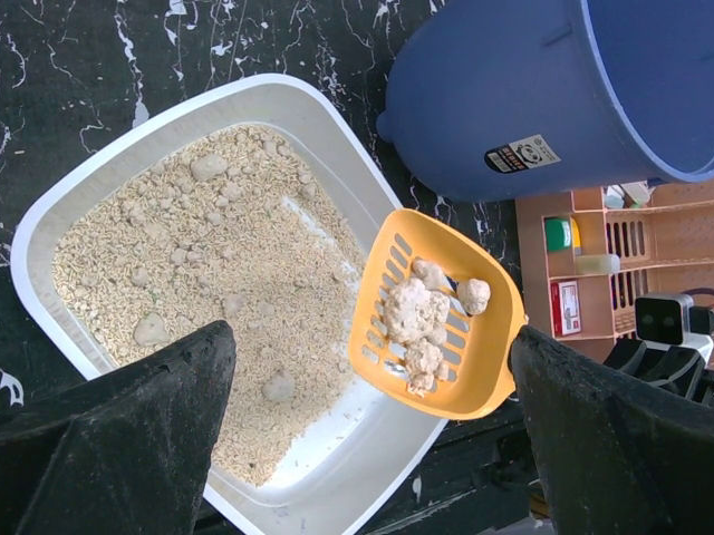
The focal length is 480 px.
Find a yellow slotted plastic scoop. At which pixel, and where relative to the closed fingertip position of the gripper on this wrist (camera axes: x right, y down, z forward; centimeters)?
(480, 372), offset (6.9, 4.4, 13.5)

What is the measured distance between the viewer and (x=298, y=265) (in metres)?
0.470

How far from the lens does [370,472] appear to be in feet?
1.476

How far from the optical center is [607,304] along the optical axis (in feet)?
1.971

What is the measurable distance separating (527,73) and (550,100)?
2.6 centimetres

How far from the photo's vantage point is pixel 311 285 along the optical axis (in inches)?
18.74

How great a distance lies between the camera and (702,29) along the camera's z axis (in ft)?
1.377

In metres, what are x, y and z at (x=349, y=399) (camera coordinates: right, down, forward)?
(-0.007, 0.136, 0.498)

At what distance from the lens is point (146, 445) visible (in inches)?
3.70

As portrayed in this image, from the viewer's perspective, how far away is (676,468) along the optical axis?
6.4 cm

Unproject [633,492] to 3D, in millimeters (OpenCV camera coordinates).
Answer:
(45, 36, 75)

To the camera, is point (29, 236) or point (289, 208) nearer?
point (29, 236)

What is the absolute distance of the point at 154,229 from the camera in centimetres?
39.6

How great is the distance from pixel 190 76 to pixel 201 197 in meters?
0.116

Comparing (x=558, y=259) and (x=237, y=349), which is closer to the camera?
(x=237, y=349)

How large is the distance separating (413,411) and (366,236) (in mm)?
185

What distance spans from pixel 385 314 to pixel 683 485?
0.200 metres

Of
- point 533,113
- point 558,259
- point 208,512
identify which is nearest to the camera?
point 533,113
